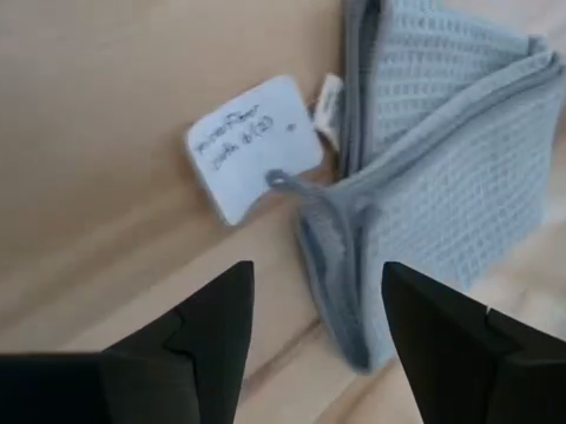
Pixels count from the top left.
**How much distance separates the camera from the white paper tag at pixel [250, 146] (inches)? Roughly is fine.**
5 in

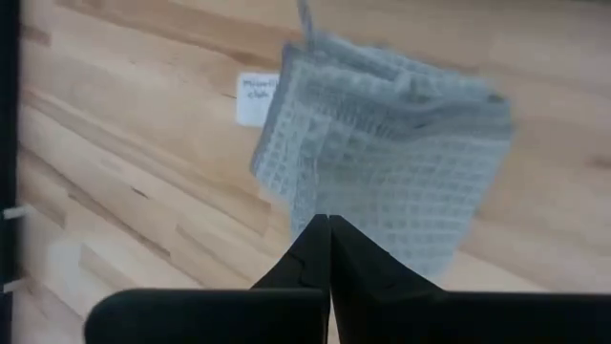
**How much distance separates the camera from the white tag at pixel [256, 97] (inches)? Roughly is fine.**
9 in

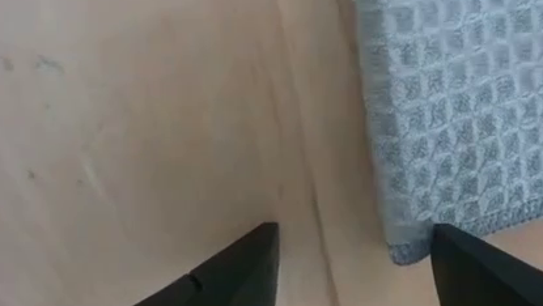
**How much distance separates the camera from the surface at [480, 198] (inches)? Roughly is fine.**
4 in

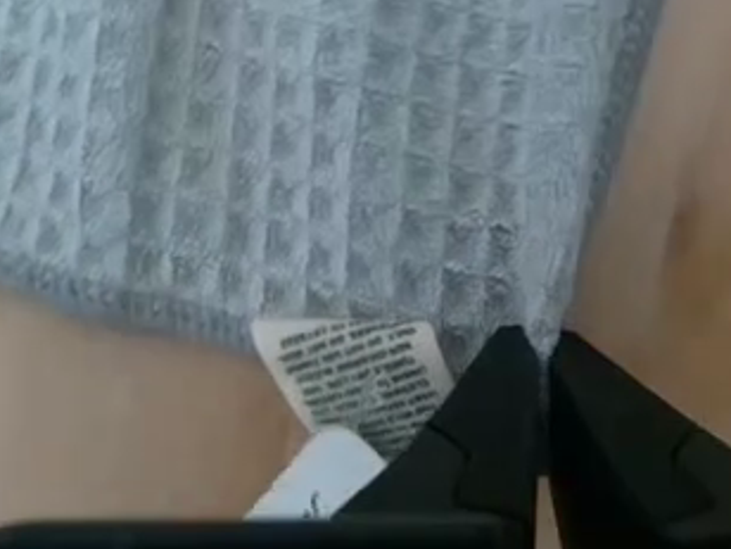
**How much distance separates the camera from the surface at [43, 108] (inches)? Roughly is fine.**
5 in

